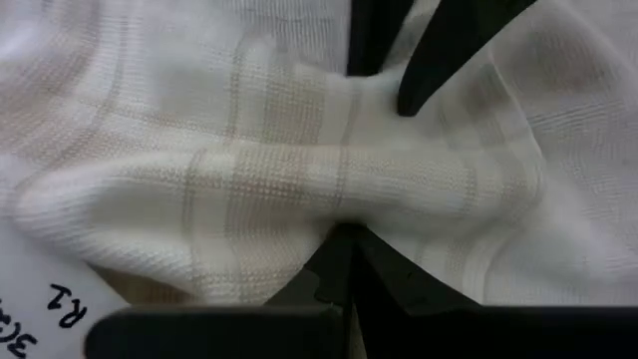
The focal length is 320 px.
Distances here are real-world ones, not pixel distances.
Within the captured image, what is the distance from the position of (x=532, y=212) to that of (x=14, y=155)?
0.581 feet

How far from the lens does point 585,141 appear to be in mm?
138

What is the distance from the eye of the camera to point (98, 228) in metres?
0.091

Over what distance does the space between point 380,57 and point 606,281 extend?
0.398 ft

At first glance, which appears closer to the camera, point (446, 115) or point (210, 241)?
point (210, 241)

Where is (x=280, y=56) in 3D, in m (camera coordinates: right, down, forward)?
(-0.015, -0.046, 0.117)

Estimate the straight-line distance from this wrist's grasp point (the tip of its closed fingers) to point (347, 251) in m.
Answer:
0.026

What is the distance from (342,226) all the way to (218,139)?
0.050 meters

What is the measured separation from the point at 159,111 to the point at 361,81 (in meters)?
0.072

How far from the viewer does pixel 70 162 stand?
97 mm

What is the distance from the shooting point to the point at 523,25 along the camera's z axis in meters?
0.133

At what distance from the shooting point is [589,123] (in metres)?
0.137

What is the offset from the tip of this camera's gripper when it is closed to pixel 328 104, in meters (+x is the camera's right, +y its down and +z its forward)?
(-0.008, -0.047, 0.007)

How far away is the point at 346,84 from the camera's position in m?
0.120

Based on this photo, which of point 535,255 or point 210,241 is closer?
point 210,241

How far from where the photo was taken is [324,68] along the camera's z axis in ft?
0.393

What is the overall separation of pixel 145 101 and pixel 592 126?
17.7cm

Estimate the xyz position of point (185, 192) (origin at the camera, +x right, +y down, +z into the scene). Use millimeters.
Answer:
(-40, 3, 95)

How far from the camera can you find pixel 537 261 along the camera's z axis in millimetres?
125

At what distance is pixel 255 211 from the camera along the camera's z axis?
0.100m

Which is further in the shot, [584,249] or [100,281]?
[584,249]

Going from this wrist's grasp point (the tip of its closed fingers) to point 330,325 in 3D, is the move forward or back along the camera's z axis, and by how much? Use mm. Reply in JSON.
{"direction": "back", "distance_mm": 75}

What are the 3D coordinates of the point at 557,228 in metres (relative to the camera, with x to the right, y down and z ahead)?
(0.094, 0.019, 0.127)

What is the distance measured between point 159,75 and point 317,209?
69 millimetres

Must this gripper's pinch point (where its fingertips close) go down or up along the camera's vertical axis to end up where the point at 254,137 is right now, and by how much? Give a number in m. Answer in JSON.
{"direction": "up", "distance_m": 0.035}
